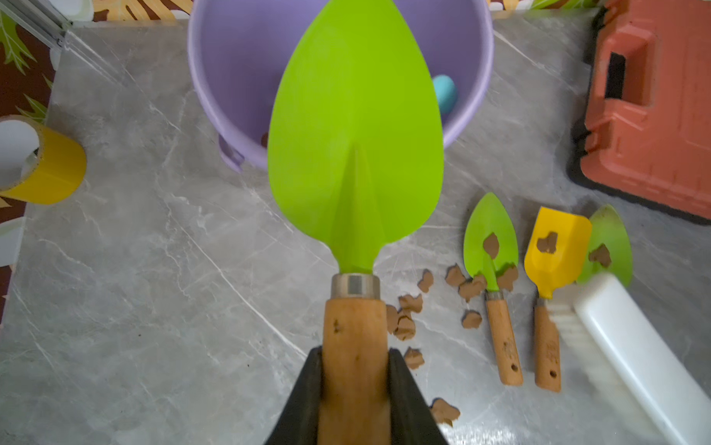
For this image, is the camera closer to the hand trowel at (355, 142) or not, when compared with the surface at (201, 218)? True or false?
=> True.
Determine whether the surface at (296, 139) or the bucket at (232, 62) is closer to the camera.
=> The surface at (296, 139).
What's the 3D distance the hand trowel at (355, 142) to the bucket at (232, 62)?
=> 17 cm.
Find the depth of the surface at (169, 317).
=> 31 cm.
For this photo, is the surface at (125, 242) or the surface at (328, 23) closer to the camera?
=> The surface at (328, 23).
